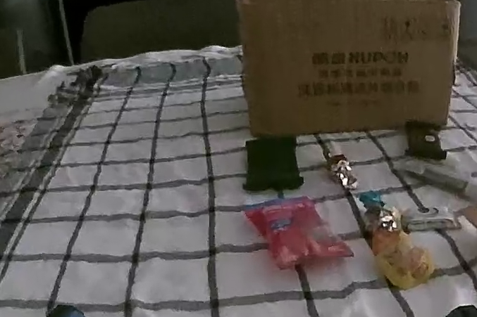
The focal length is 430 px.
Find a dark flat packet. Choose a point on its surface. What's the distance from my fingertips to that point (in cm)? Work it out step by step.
Where the fingertips would meet: pixel (264, 298), depth ≈ 13.1 cm
Dark flat packet: pixel (270, 164), depth ≈ 40.7 cm
Forward = object depth − fingertip depth = 40.7 − 13.1 = 27.6 cm
Right of the fingertips ≈ 0.6 cm
Down from the fingertips ≈ -5.6 cm
Distance = √(forward² + right² + down²) = √(27.6² + 0.6² + (-5.6)²) = 28.2 cm
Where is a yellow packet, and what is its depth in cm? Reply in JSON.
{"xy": [401, 261], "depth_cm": 27.8}
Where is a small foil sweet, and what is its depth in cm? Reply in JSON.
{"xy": [344, 173], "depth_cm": 38.3}
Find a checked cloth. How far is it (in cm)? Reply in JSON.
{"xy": [158, 271], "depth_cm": 30.2}
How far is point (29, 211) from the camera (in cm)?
37.7
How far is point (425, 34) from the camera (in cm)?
41.0
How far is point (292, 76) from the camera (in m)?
0.43
